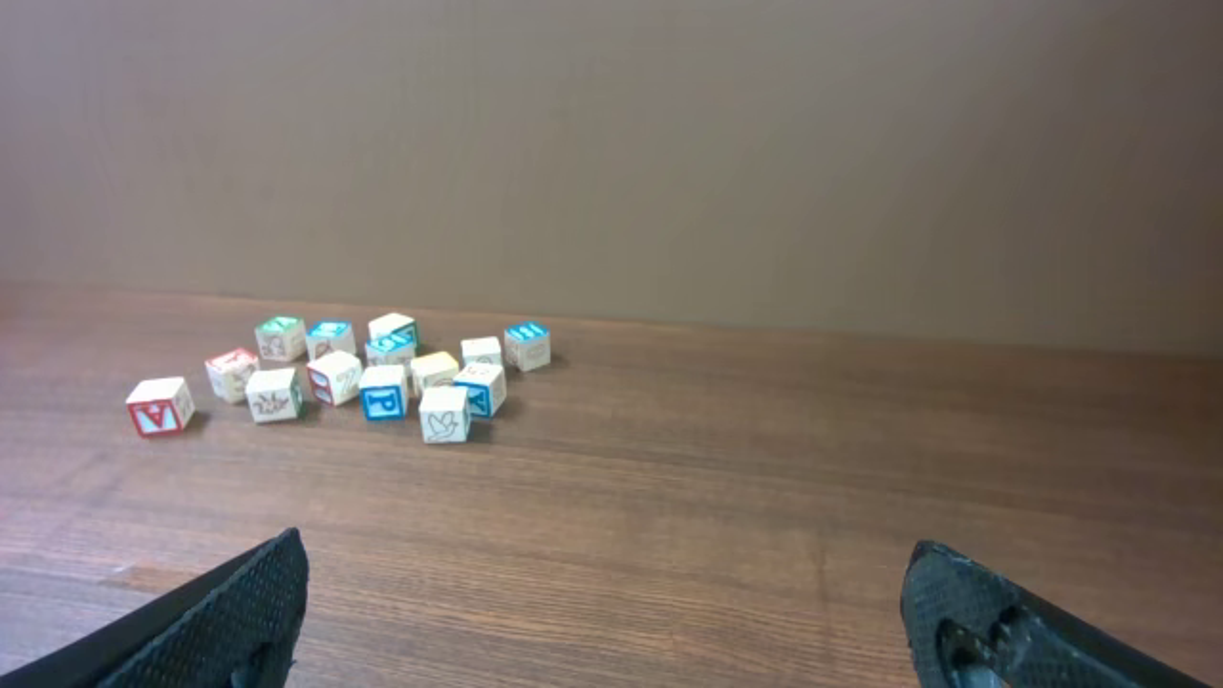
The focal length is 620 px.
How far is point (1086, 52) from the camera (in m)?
0.480
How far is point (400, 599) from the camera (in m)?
0.316
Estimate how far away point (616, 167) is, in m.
0.571
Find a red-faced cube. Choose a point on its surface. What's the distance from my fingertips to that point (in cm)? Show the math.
Where the fingertips would meet: pixel (604, 569), depth ≈ 9.5 cm
Red-faced cube: pixel (159, 402), depth ≈ 44.0 cm
Forward = object depth - fingertip depth = 44.0 - 9.5 = 34.5 cm
Right of the fingertips ≈ -31.9 cm
Down from the fingertips ≈ 0.9 cm
Straight-line distance = √(forward² + right² + down²) = √(34.5² + (-31.9)² + 0.9²) = 47.0 cm
